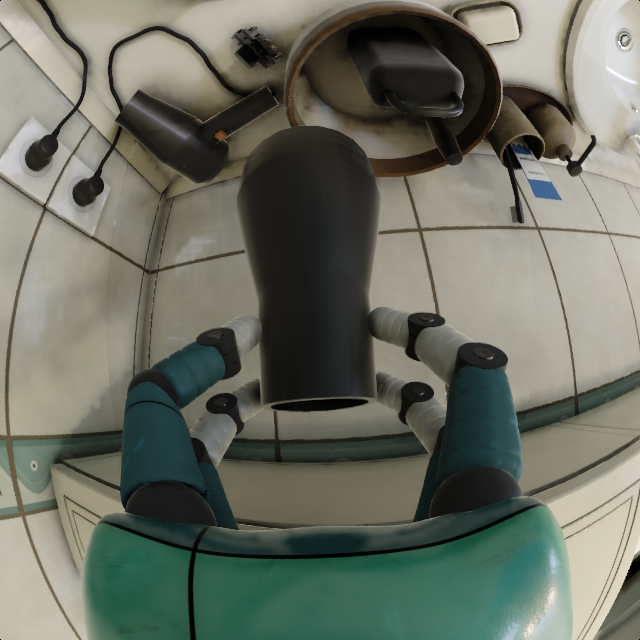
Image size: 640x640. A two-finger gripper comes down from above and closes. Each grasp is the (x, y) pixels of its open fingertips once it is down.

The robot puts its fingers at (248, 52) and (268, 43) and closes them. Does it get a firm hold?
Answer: No

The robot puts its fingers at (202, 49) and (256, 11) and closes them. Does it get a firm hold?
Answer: No

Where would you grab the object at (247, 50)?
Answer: [[235, 61], [281, 33]]

